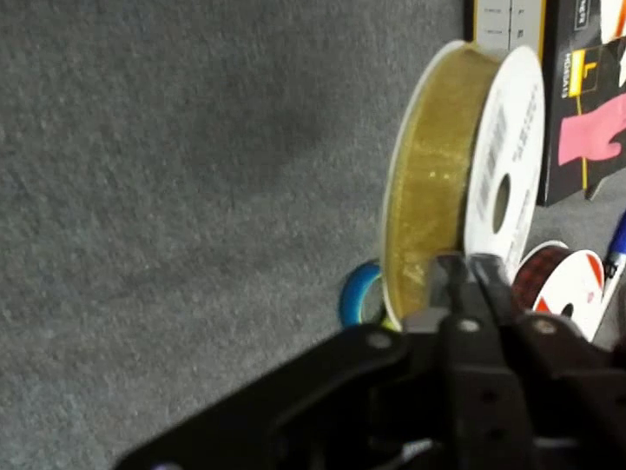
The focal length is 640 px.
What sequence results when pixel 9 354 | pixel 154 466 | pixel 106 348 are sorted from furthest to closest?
pixel 106 348 → pixel 9 354 → pixel 154 466

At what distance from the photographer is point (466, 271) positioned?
153 mm

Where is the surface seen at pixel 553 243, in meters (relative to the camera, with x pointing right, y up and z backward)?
(0.166, -0.006, -0.429)

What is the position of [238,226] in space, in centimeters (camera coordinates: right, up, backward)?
(-3.1, 0.4, -27.4)

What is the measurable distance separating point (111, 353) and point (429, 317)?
0.155m

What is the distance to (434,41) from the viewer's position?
1.021 feet

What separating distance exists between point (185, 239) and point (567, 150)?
192mm

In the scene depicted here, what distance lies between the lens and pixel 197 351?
0.280m

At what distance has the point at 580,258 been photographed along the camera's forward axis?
41.4 cm

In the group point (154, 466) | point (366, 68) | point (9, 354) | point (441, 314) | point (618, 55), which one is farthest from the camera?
point (618, 55)

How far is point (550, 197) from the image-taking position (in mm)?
316

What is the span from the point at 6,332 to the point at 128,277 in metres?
0.045

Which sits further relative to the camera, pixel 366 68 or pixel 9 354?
pixel 366 68

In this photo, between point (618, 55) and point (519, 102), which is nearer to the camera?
point (519, 102)

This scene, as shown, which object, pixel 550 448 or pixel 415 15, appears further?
pixel 415 15

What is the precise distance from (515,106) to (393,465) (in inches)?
4.22

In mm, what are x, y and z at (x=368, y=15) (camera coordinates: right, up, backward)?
(25, 98, -283)

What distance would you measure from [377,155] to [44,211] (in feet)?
0.503

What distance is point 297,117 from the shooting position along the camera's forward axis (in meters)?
0.276

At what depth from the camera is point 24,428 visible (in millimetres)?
243

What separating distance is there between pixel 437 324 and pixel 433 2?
221mm

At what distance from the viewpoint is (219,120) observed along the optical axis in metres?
0.254

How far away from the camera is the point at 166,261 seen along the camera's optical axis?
0.259 m
